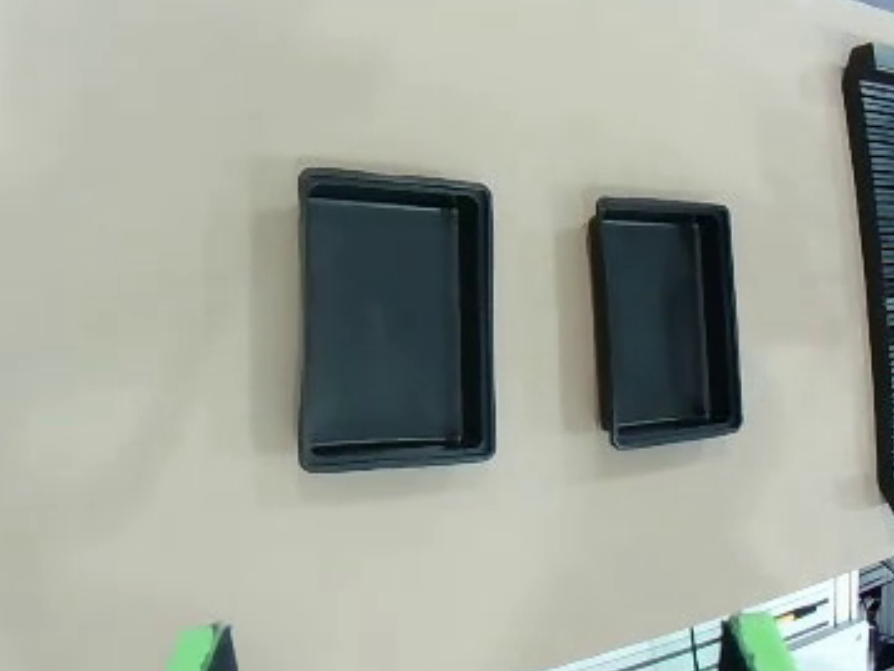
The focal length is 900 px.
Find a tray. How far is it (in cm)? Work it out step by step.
Position in the image: (396, 251)
Edges: (304, 321), (492, 321)
Apparent span = 492 − 304 = 188 px
Real span ≈ 12.7 cm
Depth = focal length × real span / apparent span = 900 × 12.7 / 188 = 60.8 cm
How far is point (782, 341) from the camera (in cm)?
79.2
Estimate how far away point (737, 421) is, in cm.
72.0
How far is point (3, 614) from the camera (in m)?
0.481
